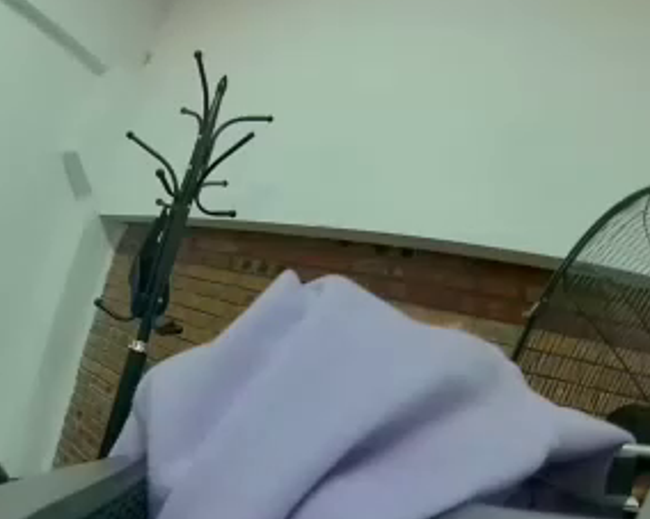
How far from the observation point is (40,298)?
1.148m

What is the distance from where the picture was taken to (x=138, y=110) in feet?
4.769

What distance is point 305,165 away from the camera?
1091mm

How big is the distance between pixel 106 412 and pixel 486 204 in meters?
1.483

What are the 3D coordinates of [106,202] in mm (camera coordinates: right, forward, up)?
(-937, 1309, 279)

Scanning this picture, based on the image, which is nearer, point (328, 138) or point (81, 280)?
point (328, 138)

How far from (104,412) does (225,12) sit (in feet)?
6.533

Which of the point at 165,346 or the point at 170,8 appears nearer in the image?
the point at 165,346

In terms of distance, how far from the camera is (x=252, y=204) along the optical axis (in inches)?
42.98

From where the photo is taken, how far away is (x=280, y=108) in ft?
3.931

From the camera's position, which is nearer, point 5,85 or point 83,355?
point 5,85

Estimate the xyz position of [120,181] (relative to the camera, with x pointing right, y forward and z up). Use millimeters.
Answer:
(-867, 1320, 369)

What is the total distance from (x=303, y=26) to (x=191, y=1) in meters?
0.921

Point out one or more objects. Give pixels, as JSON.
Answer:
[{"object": "cloth", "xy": [312, 442]}]

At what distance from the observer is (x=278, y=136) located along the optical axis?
45.58 inches

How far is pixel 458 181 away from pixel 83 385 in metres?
1.584

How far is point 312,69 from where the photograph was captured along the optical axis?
1.223 m

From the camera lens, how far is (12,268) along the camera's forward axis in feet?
3.330
